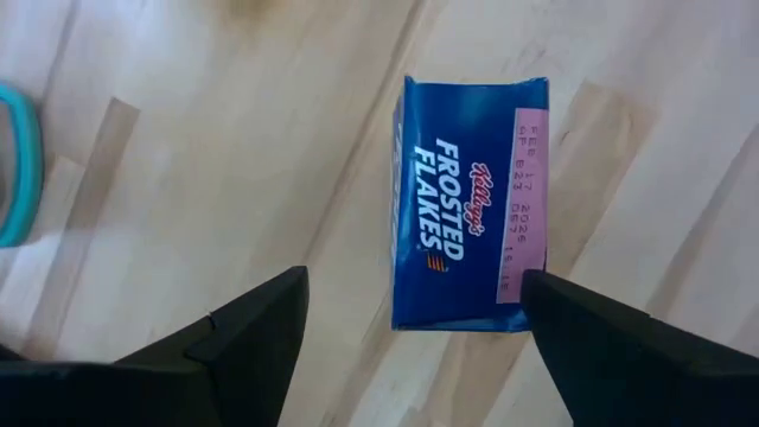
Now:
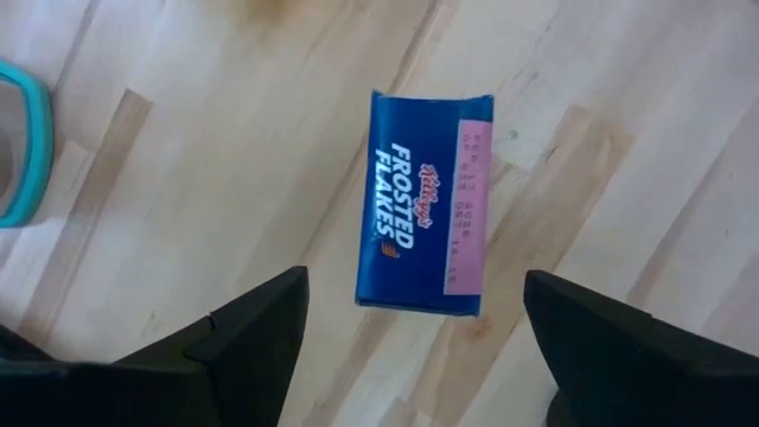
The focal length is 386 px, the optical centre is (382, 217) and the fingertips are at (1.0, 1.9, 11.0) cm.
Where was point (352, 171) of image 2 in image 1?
[349, 169]
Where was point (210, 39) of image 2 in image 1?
[194, 39]
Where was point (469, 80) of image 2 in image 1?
[469, 63]
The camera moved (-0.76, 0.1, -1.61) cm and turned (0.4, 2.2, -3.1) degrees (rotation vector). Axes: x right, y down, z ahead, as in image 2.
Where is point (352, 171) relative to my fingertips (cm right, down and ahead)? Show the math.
In image 1: (349, 169)
Lens distortion: small
With the camera's turn undone = (349, 169) rotated by (-0.4, -2.2, 3.1) degrees = (337, 169)
Disparity in x = 337 - 352 = -15 px
Pixels from centre = 337 - 382 = -45 px
Depth = (focal length * move right - pixels from centre * move ahead) / disparity = (386 * (-0.76) - (-45) * (-1.61)) / (-15) = (-293.36 - 72.45) / (-15) = -365.81 / (-15) = 24.4 cm
Right of the camera = (x - centre x) * depth / focal length = (352 - 382) * 24.4 / 386 = -1.9 cm
Down from the camera = (y - centre y) * depth / focal length = (171 - 217) * 24.4 / 386 = -2.9 cm
Offset = (right, down, depth) - fingertips = (-1.9, -2.9, 24.4) - (1.0, 1.9, 11.0) = (-2.9, -4.8, 13.4) cm
Would the fingertips close on that exact spot? no
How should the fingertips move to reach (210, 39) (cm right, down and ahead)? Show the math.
In image 1: (194, 39)
Lens distortion: small
With the camera's turn undone = (194, 39) rotated by (-0.4, -2.2, 3.1) degrees = (186, 28)
Disparity in x = 186 - 210 = -24 px
Pixels from centre = 186 - 382 = -196 px
Depth = (focal length * move right - pixels from centre * move ahead) / disparity = (386 * (-0.76) - (-196) * (-1.61)) / (-24) = (-293.36 - 315.56) / (-24) = -608.92 / (-24) = 25.4 cm
Right of the camera ~ -11.5 cm
Down from the camera ~ -11.8 cm
Offset = (right, down, depth) - fingertips = (-11.5, -11.8, 25.4) - (1.0, 1.9, 11.0) = (-12.5, -13.7, 14.4) cm
Would the fingertips close on that exact spot? no
